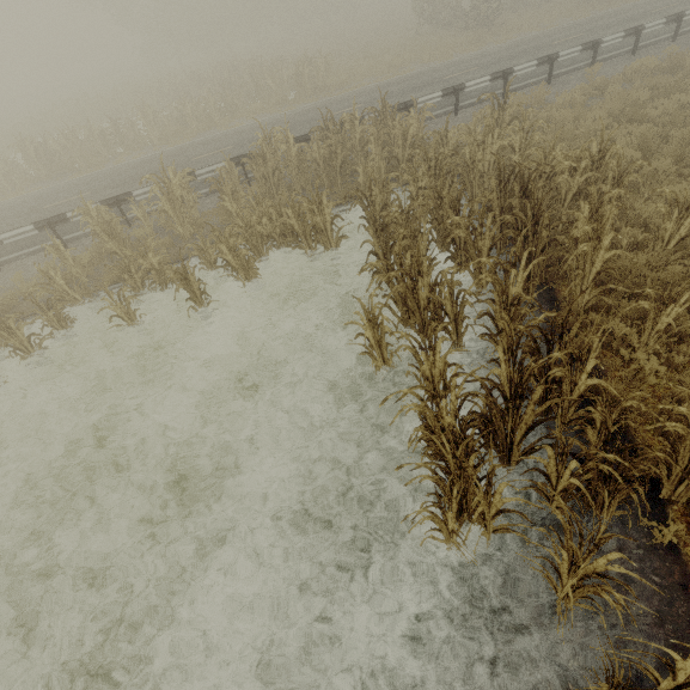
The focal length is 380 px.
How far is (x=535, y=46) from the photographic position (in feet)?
60.6

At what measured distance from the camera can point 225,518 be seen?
17.9ft

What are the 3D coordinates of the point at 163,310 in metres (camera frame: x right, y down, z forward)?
(-4.69, -0.90, 9.63)

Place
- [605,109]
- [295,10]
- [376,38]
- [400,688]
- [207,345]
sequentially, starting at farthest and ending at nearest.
1. [295,10]
2. [376,38]
3. [605,109]
4. [207,345]
5. [400,688]

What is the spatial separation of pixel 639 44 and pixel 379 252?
17.4 metres

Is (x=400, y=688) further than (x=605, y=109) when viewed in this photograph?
No

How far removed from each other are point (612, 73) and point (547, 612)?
18220 mm

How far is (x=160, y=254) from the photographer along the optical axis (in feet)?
30.8

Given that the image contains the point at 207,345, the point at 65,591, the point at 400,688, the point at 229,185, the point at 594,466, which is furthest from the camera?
the point at 229,185

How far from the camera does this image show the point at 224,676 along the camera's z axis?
416 centimetres

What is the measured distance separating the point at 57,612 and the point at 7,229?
13.8m

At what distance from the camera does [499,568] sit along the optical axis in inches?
167

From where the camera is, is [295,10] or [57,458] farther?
[295,10]

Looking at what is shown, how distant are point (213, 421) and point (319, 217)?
5.03m

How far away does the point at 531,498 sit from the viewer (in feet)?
15.3

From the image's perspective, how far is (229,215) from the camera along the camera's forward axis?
10.5 meters

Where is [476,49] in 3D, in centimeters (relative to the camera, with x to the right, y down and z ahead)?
(728, -1649, 2130)

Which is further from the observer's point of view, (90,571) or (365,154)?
(365,154)

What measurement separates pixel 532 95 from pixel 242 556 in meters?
15.9

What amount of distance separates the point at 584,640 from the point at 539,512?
117cm

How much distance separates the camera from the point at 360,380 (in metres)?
6.61

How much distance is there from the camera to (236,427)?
6.58 metres
